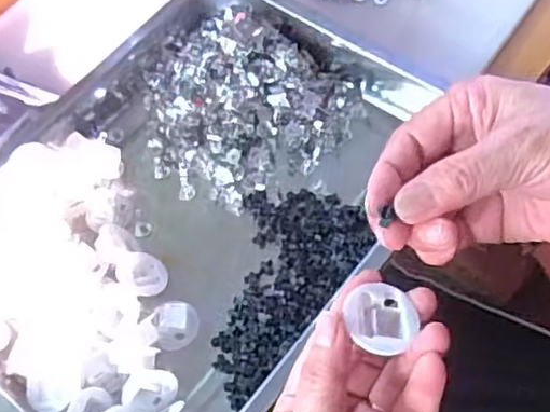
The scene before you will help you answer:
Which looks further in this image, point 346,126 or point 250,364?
point 346,126

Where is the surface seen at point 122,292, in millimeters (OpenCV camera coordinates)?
(-102, 58, 434)

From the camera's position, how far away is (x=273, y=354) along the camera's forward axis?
41.9 centimetres

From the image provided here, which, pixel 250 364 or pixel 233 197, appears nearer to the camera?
pixel 250 364

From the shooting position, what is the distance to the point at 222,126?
0.508m

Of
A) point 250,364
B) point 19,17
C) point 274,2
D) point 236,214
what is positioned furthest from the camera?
point 19,17

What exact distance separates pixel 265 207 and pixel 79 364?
0.169m

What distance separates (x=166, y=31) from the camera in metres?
0.551

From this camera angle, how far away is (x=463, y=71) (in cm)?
56.0

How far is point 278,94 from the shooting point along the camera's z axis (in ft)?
1.678

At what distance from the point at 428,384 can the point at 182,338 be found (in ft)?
0.664

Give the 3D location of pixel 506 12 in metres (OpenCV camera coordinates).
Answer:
(0.200, -0.166, 0.577)

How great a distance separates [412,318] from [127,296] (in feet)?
0.707

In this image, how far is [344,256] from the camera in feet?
1.461

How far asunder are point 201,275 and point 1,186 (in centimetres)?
16.1

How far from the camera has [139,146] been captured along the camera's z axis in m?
0.524

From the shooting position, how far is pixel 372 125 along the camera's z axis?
0.511 m

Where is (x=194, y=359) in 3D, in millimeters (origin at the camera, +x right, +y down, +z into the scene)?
(-54, 103, 431)

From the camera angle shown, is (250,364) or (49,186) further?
(49,186)

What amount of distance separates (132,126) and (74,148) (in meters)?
0.059

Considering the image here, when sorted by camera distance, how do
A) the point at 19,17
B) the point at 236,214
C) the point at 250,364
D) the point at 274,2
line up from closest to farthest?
1. the point at 250,364
2. the point at 236,214
3. the point at 274,2
4. the point at 19,17

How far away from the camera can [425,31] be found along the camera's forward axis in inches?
22.61

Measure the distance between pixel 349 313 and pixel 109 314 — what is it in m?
0.199
